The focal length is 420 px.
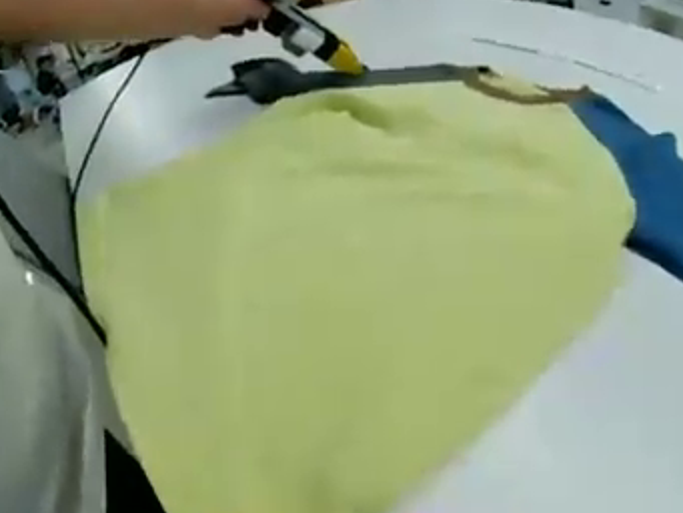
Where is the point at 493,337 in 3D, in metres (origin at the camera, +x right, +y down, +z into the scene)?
(0.061, 0.031, 0.160)

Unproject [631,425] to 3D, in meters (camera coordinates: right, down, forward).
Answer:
(0.107, 0.056, 0.119)

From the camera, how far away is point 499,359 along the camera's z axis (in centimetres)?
15.2

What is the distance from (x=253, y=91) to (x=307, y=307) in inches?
14.87

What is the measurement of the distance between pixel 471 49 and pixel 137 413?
57.2 cm

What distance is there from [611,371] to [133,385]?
8.08 inches

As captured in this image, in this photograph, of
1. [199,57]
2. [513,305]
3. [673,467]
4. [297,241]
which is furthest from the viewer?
[199,57]

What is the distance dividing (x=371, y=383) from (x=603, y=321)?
0.105m

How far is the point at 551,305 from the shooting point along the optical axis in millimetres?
167

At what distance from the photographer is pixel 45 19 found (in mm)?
274

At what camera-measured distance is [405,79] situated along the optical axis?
0.422 m

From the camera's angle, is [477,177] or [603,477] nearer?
[603,477]

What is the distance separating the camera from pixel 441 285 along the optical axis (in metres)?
0.187

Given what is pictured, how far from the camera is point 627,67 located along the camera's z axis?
1.445ft

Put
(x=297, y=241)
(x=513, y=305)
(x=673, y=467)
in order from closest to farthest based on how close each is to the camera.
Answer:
(x=673, y=467), (x=513, y=305), (x=297, y=241)

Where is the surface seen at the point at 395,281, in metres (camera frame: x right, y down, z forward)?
(0.025, 0.011, 0.193)

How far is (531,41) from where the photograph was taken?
0.544 metres

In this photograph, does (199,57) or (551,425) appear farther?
(199,57)

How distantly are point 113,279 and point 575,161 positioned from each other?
30.7cm

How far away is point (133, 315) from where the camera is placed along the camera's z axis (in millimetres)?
209

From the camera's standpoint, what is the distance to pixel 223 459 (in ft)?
0.448

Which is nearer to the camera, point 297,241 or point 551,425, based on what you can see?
point 551,425

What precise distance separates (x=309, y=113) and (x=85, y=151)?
35.1 cm
